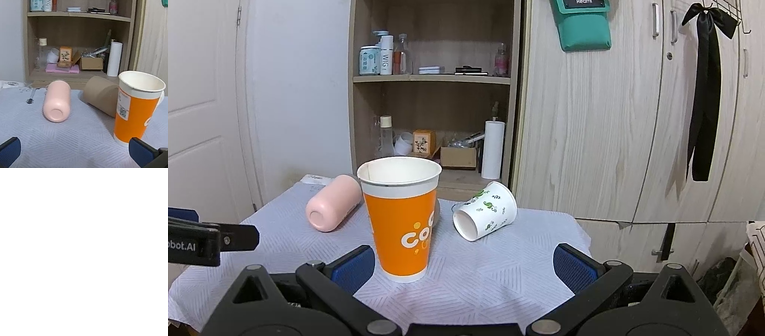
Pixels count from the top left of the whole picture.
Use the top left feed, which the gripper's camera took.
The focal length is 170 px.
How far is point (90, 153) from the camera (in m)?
0.305
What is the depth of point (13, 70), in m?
1.153
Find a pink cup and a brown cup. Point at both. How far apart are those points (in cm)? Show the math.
Pink cup: at (57, 101), depth ≈ 35.6 cm
Brown cup: at (101, 96), depth ≈ 39.1 cm
Offset across the image ≈ 10.0 cm
Depth offset = 39.1 − 35.6 = 3.5 cm
Distance = √(offset across the image² + depth offset²) = √(10.0² + 3.5²) = 10.6 cm
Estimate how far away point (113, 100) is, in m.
0.372
